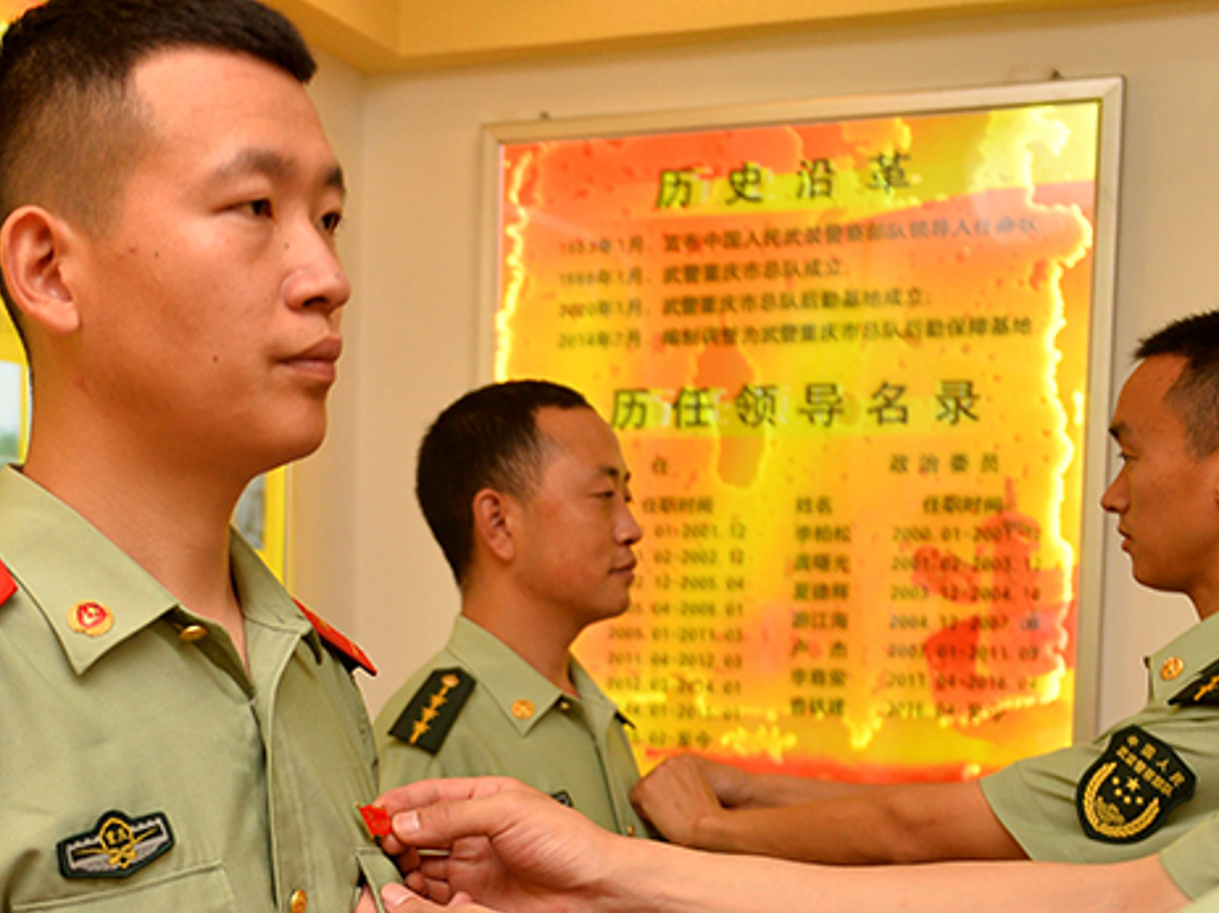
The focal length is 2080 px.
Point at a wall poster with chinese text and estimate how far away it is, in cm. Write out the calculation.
Pixel: (833, 411)
Endpoints: (770, 111), (917, 774)
Size in the image = √((917 − 770)² + (774 − 111)²) = 679 px
Real size ≈ 70.8 cm
Distance from the camera = focal length × real size ÷ size in the image = 2080 × 70.8 ÷ 679 = 216.9 cm
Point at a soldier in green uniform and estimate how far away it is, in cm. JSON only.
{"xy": [1207, 685], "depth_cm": 157.4}
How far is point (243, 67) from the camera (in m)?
1.090
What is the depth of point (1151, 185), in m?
2.054
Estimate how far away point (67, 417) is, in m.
1.093
